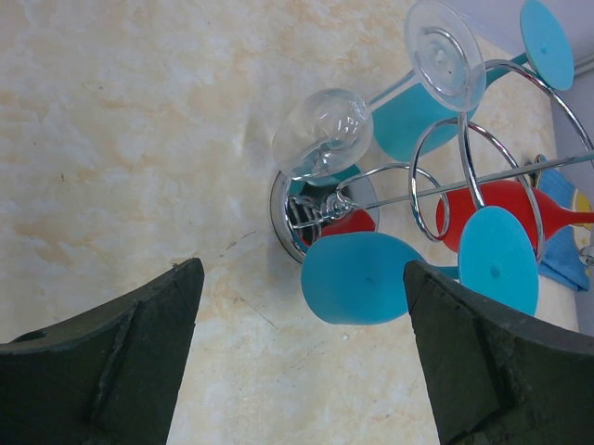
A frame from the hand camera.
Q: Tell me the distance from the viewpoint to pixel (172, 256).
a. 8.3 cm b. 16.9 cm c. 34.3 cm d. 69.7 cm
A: c. 34.3 cm
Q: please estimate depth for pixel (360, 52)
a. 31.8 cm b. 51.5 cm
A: b. 51.5 cm
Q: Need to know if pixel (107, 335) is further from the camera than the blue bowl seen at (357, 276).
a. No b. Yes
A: a. No
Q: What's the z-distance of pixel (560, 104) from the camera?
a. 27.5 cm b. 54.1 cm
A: a. 27.5 cm
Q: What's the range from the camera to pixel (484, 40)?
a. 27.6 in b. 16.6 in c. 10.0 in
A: a. 27.6 in
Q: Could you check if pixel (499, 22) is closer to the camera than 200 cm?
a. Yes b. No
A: a. Yes
